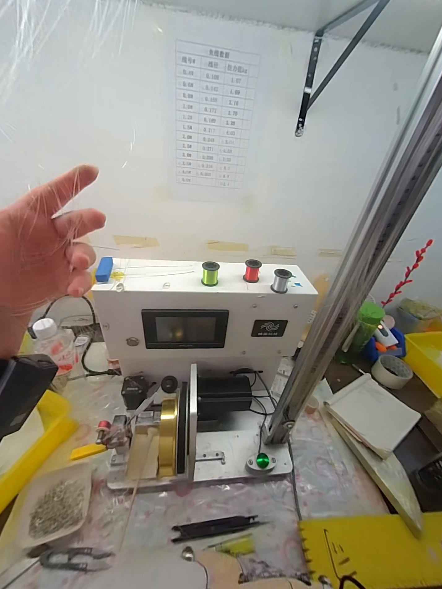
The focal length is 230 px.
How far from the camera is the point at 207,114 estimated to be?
476mm

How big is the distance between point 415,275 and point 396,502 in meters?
1.139

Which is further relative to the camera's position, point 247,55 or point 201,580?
point 247,55

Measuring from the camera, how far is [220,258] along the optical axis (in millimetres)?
652

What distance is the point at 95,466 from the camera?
0.446 meters

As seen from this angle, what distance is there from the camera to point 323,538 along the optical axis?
14.92 inches

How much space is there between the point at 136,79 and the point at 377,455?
0.875 m

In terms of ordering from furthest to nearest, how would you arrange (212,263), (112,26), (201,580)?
(112,26) > (212,263) > (201,580)

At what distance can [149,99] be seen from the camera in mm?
458

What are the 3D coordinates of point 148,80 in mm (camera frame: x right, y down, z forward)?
(-138, -406, 443)

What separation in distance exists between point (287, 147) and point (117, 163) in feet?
1.255

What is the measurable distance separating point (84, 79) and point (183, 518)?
32.20 inches

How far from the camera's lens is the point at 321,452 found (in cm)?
50.4

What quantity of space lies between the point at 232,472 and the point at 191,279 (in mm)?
376

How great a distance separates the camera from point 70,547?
360 millimetres

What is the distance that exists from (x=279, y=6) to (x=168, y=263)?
482 mm

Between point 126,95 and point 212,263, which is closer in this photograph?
point 212,263

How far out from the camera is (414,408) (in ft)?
1.828

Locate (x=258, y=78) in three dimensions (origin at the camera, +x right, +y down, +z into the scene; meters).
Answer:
(0.072, -0.418, 0.450)

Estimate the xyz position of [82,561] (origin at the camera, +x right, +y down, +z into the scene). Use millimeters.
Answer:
(-209, 403, 351)

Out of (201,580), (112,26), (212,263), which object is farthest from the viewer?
(112,26)

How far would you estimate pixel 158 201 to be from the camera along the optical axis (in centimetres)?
56.6

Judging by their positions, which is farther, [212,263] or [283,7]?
[283,7]
